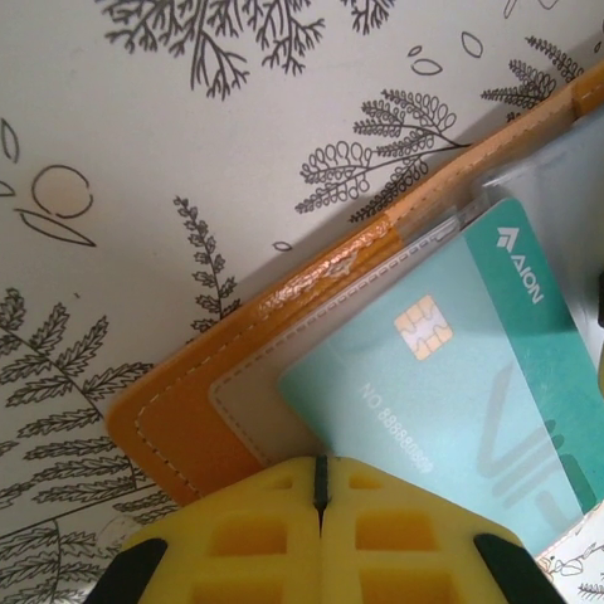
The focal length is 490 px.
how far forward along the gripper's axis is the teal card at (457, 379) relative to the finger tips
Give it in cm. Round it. The teal card at (457, 379) is 1 centimeter ahead.
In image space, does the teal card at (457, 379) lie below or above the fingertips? In the frame, the teal card at (457, 379) is above the fingertips.
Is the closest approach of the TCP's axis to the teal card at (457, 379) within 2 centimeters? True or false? False.
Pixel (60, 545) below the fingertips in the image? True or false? True.
